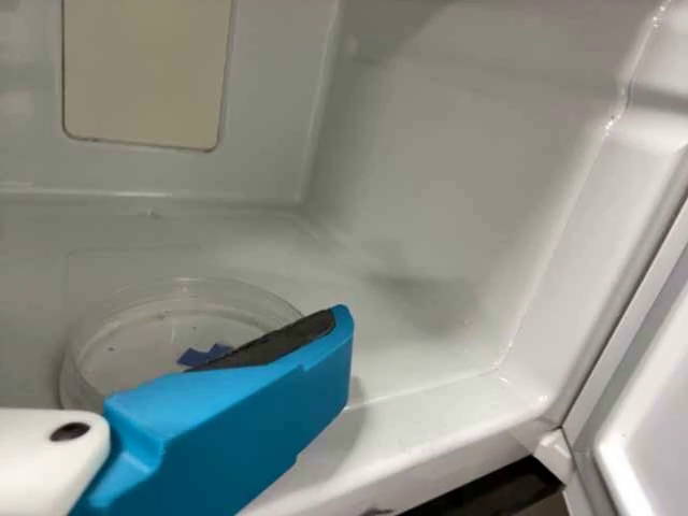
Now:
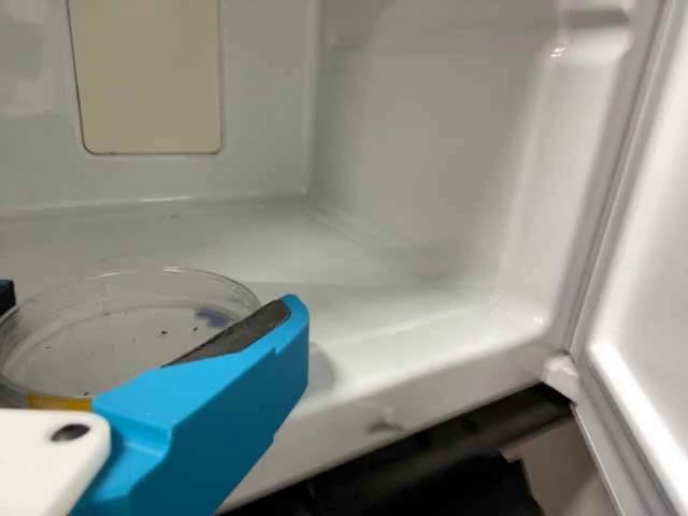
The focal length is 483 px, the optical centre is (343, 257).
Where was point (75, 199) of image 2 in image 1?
[47, 183]
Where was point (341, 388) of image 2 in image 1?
[332, 477]
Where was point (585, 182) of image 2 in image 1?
[616, 269]
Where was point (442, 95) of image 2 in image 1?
[468, 137]
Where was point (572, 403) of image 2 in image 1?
[561, 485]
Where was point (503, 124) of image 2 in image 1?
[533, 185]
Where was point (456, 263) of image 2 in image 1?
[457, 316]
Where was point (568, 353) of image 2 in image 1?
[560, 428]
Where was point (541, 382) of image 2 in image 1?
[530, 454]
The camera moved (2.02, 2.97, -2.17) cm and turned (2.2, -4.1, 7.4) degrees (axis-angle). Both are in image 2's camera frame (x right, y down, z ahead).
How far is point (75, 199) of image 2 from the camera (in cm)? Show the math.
In image 1: (47, 183)
Lens distortion: small
Corrected for the turn = (47, 183) rotated by (-2.2, 4.1, -7.4) degrees = (88, 239)
Shift in y = 239 - 199 = 40 px
Pixels from centre = 239 - 257 = -18 px
Depth = (focal length · move down - pixels from centre · move ahead) / shift = (483 · 2.97 - (-18) · (-2.17)) / 40 = (1434.51 - 39.06) / 40 = 1395.45 / 40 = 34.9 cm
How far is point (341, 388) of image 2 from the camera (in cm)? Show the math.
In image 1: (332, 477)
Lens distortion: small
Corrected for the turn = (332, 477) rotated by (-2.2, 4.1, -7.4) degrees = (397, 498)
Shift in y = 498 - 388 = 110 px
Pixels from centre = 498 - 257 = 241 px
Depth = (focal length · move down - pixels from centre · move ahead) / shift = (483 · 2.97 - 241 · (-2.17)) / 110 = (1434.51 - (-522.97)) / 110 = 1957.48 / 110 = 17.8 cm
